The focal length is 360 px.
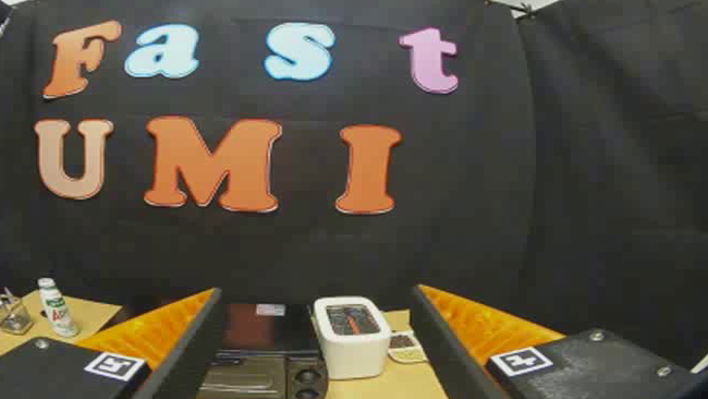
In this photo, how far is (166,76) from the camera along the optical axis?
34.21 inches

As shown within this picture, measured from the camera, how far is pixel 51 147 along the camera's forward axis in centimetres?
80.1

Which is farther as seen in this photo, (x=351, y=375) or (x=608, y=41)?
(x=608, y=41)

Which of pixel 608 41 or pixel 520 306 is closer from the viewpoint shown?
pixel 608 41

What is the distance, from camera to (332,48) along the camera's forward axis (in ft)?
3.146

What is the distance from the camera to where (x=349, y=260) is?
100.0 centimetres

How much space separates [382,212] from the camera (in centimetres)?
101.1

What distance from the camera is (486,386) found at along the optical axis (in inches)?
3.18

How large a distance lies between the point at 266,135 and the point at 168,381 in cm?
90.8

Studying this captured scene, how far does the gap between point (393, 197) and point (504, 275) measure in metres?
0.510

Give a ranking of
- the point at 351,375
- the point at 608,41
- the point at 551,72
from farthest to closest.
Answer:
the point at 551,72 → the point at 608,41 → the point at 351,375

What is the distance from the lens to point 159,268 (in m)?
0.900

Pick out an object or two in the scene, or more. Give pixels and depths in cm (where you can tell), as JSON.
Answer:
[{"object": "white container", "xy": [353, 336], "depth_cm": 60.3}, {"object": "small black toaster oven", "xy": [265, 367], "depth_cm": 46.9}, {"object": "small white bottle", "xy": [58, 306], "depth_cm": 52.8}, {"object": "glass jar", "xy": [9, 313]}]

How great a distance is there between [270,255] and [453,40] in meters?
0.969

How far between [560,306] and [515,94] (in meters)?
0.838

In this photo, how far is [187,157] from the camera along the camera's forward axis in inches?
35.11

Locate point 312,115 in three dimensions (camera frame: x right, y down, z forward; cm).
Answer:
(-11.4, -26.7, 95.5)

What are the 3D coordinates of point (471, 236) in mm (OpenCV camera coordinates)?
(367, 135, 1070)
